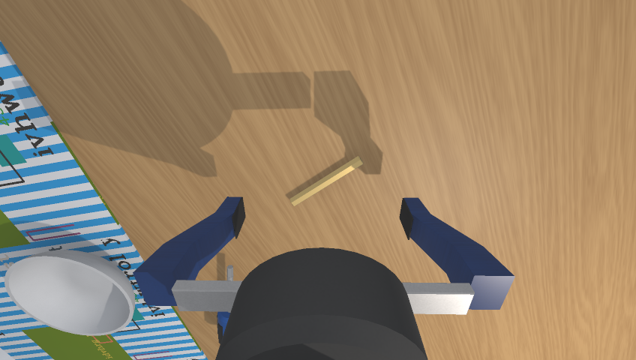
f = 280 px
the depth at the surface at 545,148, in centimetres? Format: JSON
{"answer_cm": 20.0}
Would you say the surface at 333,51 is behind the bowl at 72,292, depth-wise, from the camera's view? Format: JSON
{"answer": false}
How far from the camera would you say the surface at 109,37 is, in centimetres? Format: JSON
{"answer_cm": 16.4}
How far off is the surface at 568,208 from whoever took this picture, in centimetres? Format: JSON
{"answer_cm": 22.5}
Need depth of the surface at 463,9 from the camera. Give it in centimetres. Format: JSON
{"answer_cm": 15.9}
